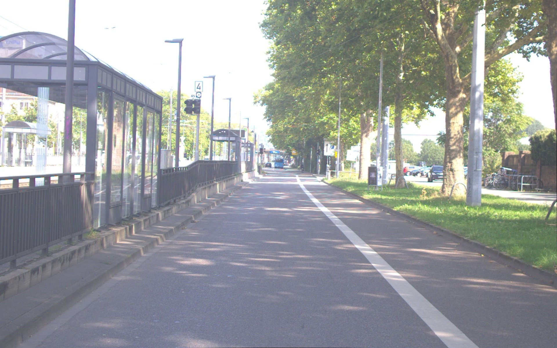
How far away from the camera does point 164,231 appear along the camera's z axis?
1876 cm

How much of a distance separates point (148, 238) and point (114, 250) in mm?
2512

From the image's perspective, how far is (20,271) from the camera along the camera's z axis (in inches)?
400

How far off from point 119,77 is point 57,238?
15.9 feet

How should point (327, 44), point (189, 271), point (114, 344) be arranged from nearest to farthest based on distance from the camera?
point (114, 344) → point (189, 271) → point (327, 44)

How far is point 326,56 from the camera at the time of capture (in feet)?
170

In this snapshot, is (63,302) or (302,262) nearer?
(63,302)

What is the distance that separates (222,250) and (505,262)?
179 inches

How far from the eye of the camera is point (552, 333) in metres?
8.77

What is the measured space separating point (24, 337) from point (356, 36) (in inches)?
1457

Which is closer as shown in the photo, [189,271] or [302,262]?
[189,271]

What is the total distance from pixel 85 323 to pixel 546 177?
48310mm

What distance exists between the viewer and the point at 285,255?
51.0 ft

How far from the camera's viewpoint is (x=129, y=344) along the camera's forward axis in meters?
8.22

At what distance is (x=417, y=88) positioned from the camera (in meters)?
49.5

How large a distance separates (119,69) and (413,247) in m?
5.84

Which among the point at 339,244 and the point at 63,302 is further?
the point at 339,244

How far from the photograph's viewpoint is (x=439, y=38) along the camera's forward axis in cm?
4189

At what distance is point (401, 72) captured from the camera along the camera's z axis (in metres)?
49.8

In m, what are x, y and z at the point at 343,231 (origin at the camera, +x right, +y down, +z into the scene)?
(1.41, 1.28, 21.01)

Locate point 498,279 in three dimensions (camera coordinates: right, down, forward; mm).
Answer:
(2854, 1400, 12774)

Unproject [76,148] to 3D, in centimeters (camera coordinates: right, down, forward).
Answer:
(-278, -30, 1381)

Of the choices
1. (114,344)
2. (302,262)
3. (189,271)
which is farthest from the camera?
(302,262)
